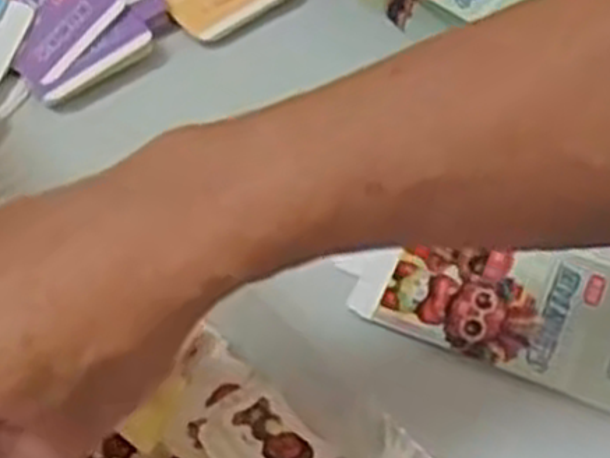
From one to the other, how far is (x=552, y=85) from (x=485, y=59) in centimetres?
2.4

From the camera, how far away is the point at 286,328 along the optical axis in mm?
469

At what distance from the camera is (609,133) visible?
0.973 ft

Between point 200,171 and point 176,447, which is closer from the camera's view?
point 200,171

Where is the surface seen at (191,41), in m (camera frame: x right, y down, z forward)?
(-0.060, -0.100, 0.582)

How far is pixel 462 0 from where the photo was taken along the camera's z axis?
535mm

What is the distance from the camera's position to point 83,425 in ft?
1.057

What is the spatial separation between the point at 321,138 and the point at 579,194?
73 mm

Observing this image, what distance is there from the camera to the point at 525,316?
0.473m

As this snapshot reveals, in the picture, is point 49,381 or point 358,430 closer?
point 49,381

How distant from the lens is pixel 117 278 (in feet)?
1.015

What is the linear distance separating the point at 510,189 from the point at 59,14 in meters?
0.344

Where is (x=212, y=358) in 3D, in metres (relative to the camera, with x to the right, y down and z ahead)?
(-0.038, 0.054, 0.461)

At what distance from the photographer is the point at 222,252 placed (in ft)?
1.008

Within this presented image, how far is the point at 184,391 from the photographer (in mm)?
452

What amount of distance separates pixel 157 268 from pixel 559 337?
0.721ft

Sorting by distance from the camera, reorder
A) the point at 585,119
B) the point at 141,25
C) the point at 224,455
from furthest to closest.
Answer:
the point at 141,25
the point at 224,455
the point at 585,119

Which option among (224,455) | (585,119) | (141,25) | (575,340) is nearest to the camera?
(585,119)

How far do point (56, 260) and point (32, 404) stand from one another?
42 millimetres

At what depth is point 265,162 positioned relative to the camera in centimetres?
30.7

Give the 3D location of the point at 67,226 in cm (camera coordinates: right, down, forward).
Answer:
(-6.8, -0.1, 31.4)
